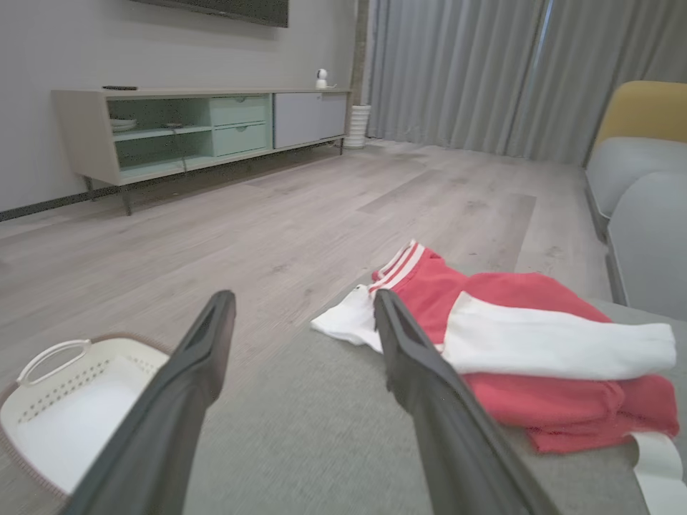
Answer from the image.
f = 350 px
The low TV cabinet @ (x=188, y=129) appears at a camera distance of 1.64 m.
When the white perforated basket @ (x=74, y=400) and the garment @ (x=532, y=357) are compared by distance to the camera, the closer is the garment.
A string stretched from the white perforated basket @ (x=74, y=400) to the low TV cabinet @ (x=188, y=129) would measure 1.44 m.
